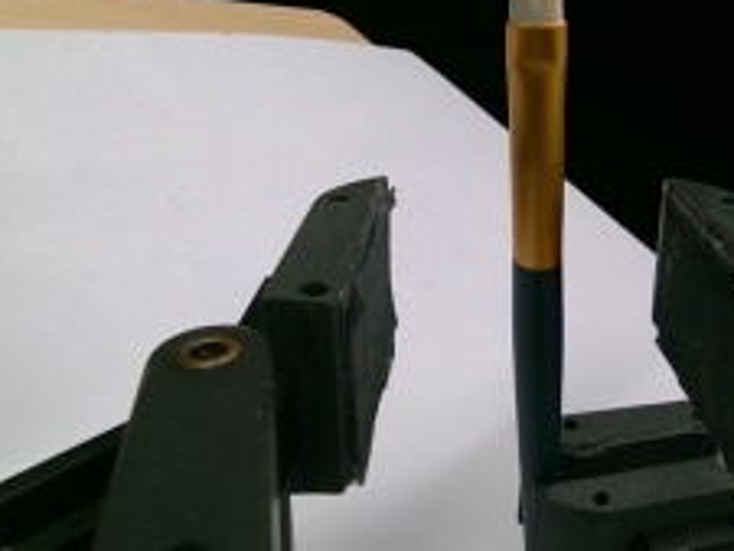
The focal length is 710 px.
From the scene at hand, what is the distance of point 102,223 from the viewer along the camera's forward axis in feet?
1.044

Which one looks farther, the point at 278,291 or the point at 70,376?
the point at 70,376

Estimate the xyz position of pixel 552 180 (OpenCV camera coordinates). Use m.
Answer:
(0.025, -0.013, 0.094)

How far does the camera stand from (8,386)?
0.247m

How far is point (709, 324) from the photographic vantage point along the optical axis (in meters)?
0.082

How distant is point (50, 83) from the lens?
0.381 m

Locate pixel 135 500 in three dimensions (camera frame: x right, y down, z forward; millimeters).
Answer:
(-17, 17, 59)

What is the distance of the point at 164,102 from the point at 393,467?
0.806ft

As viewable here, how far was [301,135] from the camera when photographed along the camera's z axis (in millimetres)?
438

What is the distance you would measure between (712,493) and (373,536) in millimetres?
150

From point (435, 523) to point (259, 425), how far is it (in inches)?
8.50

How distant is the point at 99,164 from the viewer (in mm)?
347

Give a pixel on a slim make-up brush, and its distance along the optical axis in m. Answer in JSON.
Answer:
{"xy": [536, 174], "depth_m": 0.093}

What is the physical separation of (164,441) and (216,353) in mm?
14

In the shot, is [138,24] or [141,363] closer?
[141,363]

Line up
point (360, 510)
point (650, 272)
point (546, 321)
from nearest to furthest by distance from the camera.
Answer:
point (546, 321), point (360, 510), point (650, 272)

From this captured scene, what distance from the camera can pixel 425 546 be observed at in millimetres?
255

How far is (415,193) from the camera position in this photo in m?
0.438
